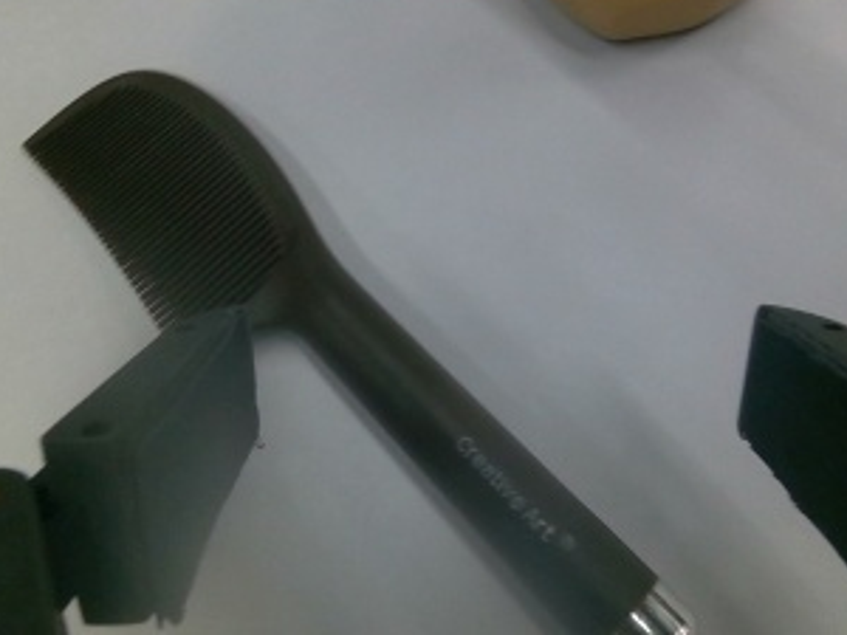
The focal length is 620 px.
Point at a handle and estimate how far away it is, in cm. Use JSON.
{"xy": [585, 574], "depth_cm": 10.7}
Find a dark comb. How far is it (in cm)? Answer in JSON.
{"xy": [173, 182], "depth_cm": 17.4}
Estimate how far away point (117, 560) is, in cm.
6.3
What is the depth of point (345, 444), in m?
0.144
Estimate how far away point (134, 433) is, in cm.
6.3
